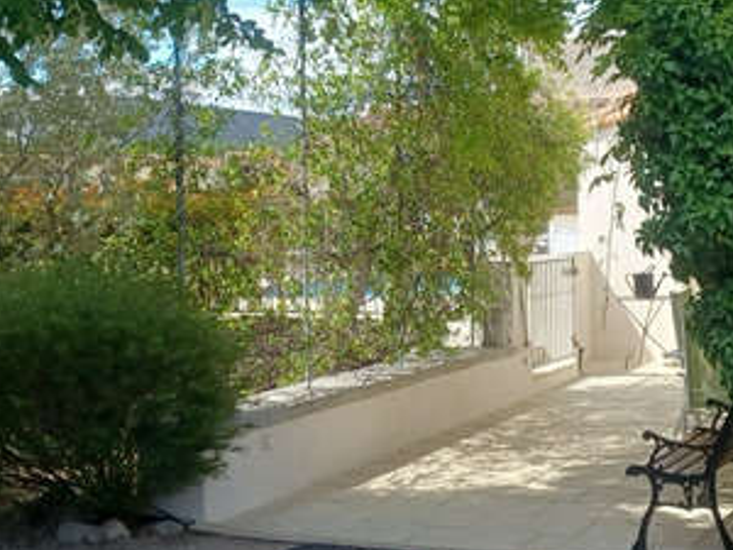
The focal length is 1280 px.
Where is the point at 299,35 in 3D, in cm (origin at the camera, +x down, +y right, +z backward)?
(-140, -39, -745)

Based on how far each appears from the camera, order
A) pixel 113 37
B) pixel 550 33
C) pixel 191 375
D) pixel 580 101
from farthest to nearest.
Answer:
pixel 580 101
pixel 550 33
pixel 191 375
pixel 113 37

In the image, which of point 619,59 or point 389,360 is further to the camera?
point 389,360

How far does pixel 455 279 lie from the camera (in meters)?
8.92

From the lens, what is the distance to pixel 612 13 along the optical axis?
4.75 meters

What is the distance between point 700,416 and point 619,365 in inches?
171

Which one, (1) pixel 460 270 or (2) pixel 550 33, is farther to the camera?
(1) pixel 460 270

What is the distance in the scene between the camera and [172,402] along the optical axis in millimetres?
5631

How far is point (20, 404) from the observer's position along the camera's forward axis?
18.0ft

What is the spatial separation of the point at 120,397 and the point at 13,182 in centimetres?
373

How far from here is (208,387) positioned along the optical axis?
5719 millimetres

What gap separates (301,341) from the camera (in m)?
7.68

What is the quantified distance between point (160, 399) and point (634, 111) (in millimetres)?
2361

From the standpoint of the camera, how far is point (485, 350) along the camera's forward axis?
961 centimetres

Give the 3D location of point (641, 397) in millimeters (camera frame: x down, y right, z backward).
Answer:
(945, 2133, -9961)

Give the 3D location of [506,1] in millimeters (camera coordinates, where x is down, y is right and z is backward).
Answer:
(-1507, 775, -7005)

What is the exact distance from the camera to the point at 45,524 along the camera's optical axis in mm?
5992

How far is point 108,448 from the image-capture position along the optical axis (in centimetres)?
568

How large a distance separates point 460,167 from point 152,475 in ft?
11.5

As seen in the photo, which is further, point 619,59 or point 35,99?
point 35,99

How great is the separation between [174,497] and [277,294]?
1.92 metres

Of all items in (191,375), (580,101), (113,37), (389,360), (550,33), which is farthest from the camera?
(580,101)

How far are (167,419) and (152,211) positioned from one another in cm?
238
